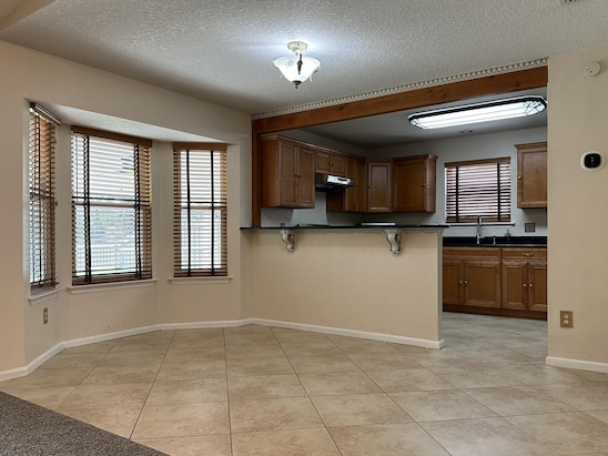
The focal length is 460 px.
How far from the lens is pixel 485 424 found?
2431mm

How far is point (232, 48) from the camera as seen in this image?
3380 millimetres

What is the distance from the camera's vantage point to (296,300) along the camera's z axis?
4981 mm

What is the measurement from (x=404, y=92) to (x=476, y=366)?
2468 millimetres

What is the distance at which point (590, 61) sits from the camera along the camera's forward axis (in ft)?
11.4

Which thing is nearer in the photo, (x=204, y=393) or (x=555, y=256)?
(x=204, y=393)

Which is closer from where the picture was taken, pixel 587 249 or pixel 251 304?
pixel 587 249

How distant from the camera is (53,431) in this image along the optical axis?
7.46 ft

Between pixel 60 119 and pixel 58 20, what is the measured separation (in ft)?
4.06

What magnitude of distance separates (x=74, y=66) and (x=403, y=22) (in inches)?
99.3

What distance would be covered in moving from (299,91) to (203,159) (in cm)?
130

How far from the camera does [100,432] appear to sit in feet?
7.44

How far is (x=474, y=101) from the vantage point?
4.76 m

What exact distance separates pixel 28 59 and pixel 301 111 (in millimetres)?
2555

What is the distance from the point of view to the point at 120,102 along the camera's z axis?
13.0ft

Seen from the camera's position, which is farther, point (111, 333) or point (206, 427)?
point (111, 333)

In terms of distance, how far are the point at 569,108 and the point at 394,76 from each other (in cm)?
137

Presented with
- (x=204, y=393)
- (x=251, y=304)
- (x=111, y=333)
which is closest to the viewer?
(x=204, y=393)

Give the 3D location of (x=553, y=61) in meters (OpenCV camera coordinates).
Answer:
(1.90, -1.27, 3.60)

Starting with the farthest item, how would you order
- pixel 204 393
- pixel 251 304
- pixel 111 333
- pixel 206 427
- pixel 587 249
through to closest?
pixel 251 304
pixel 111 333
pixel 587 249
pixel 204 393
pixel 206 427

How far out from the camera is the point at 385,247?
173 inches

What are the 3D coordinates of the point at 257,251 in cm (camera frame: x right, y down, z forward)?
(-52, 27, 523)

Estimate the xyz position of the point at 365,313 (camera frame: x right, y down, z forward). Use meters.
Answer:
(0.60, 0.84, 4.52)
